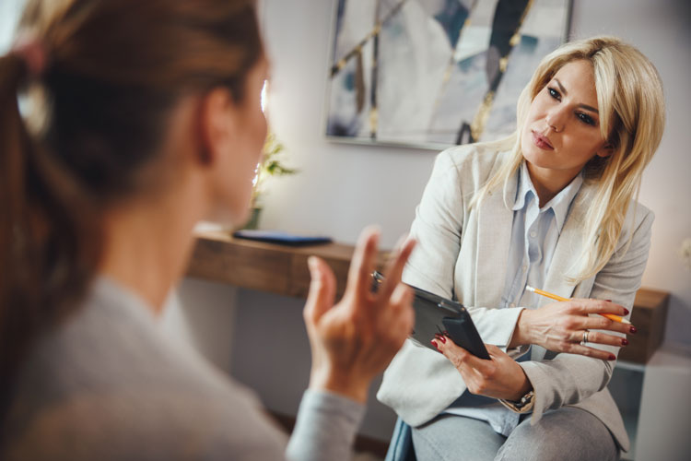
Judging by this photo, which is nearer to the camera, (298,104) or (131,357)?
(131,357)

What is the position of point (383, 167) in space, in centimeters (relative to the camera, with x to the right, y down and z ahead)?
(16, -26, 255)

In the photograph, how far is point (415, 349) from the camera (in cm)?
143

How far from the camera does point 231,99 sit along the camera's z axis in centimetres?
65

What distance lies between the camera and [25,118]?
0.55 m

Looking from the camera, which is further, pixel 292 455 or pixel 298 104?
pixel 298 104

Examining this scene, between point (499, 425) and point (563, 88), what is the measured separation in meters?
0.75

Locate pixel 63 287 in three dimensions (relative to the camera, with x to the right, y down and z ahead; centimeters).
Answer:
(-23, 5, 52)

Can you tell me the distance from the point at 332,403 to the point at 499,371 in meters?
0.62

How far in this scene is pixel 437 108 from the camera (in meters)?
2.42

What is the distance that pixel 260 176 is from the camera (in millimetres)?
2639

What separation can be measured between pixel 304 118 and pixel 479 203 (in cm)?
144

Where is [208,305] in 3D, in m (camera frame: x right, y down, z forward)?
(-0.62, 0.34, 2.84)

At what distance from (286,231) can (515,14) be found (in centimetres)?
128

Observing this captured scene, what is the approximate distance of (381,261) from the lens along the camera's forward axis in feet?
7.66

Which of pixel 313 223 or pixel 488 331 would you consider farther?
pixel 313 223

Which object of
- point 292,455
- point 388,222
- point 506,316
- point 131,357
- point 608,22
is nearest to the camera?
point 131,357

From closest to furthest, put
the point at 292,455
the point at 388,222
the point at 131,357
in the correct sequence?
the point at 131,357 < the point at 292,455 < the point at 388,222

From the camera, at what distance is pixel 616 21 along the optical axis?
85.4 inches

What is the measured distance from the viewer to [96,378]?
489 millimetres

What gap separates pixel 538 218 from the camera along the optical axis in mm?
1444

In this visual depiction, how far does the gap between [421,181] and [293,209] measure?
1.97 feet

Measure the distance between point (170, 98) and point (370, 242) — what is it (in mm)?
246
